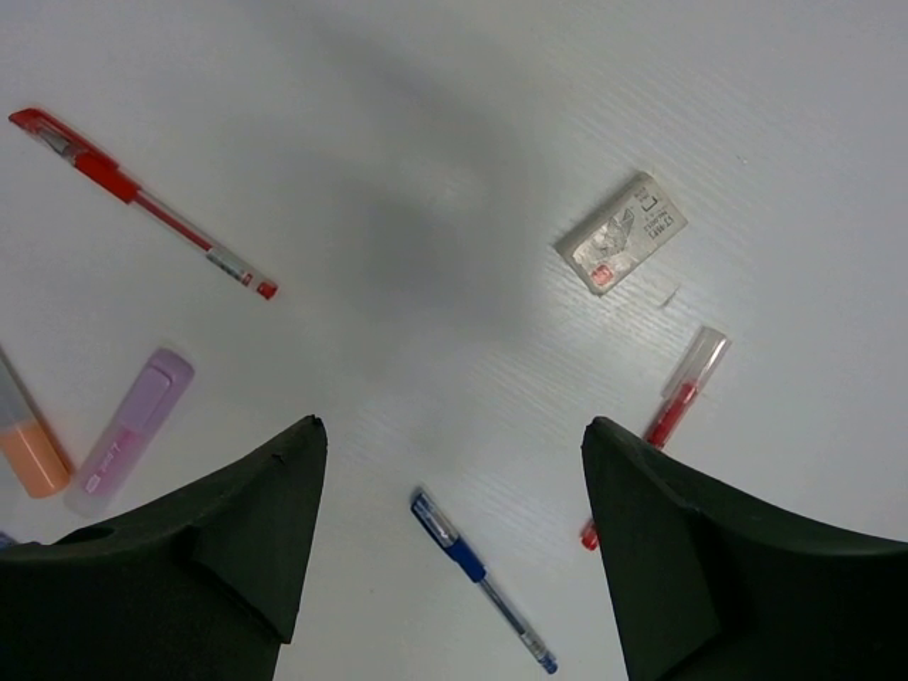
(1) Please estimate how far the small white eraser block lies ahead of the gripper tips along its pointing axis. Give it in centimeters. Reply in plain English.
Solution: Depth-wise, along the approach, the small white eraser block lies in front of the fingers by 13.1 cm.
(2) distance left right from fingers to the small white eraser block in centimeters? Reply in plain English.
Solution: The arm's lateral step to align the jaws with the small white eraser block is 7.9 cm right.
